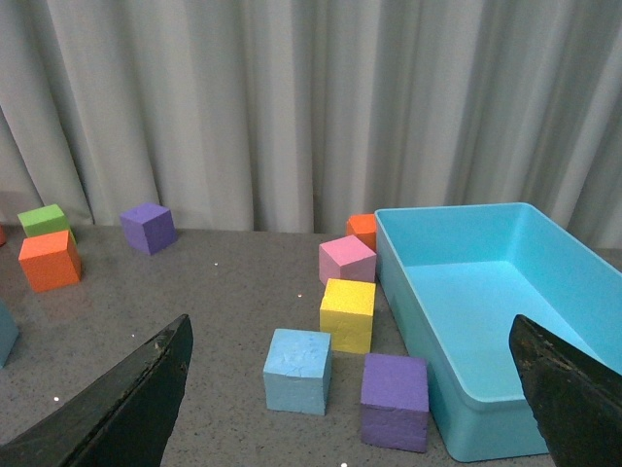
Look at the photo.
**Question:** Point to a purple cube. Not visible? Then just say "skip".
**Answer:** x=395, y=401

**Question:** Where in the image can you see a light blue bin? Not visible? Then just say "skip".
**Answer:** x=491, y=428

